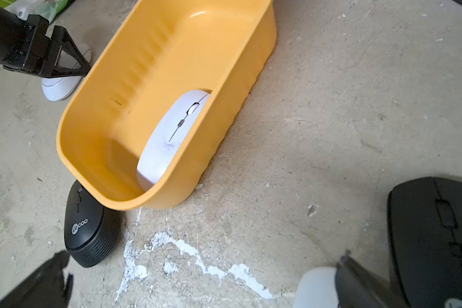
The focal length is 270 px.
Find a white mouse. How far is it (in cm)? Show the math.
Location: (172, 129)
Edge pixels: (139, 184), (196, 90)
Size in pixels = √((196 − 139)² + (184 − 90)²) = 110 px
Physical size ≈ 10.3 cm
Depth = focal length × physical size ÷ size in pixels = 270 × 10.3 ÷ 110 = 25.3 cm
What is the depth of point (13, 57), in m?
0.341
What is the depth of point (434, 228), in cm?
15.4
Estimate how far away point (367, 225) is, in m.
0.190
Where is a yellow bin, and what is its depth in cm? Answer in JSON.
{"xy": [194, 38], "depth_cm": 34.7}
